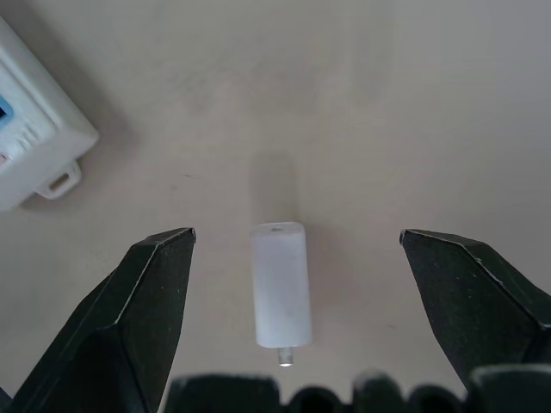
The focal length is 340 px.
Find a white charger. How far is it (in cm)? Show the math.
Position in the image: (281, 295)
Opposite edges: (253, 295), (309, 292)
Apparent size = sqrt((309 - 253)**2 + (295 - 292)**2) = 56 px
True size ~ 2.2 cm
Depth = focal length * true size / apparent size = 340 * 2.2 / 56 = 13.4 cm
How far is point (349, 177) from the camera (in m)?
0.162
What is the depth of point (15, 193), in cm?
14.3
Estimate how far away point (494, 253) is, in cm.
7.2
